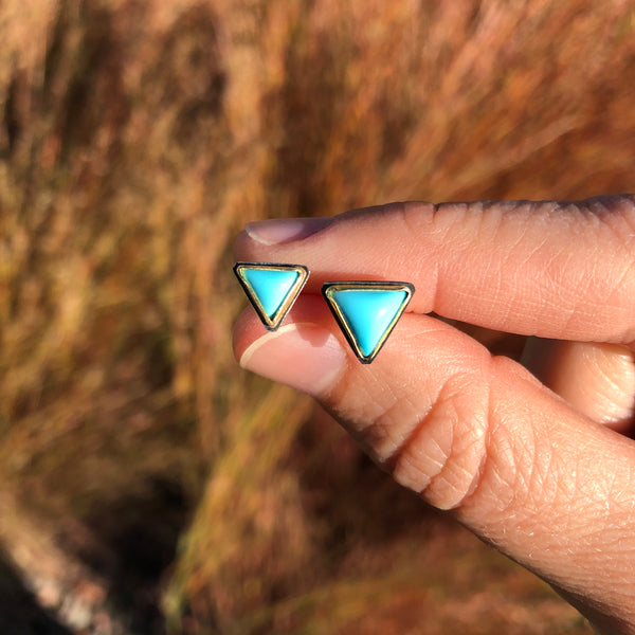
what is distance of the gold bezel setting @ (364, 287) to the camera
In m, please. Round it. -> 0.10m
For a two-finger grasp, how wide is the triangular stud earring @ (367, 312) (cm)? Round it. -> 1cm
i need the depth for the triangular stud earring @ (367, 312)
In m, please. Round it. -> 0.10m
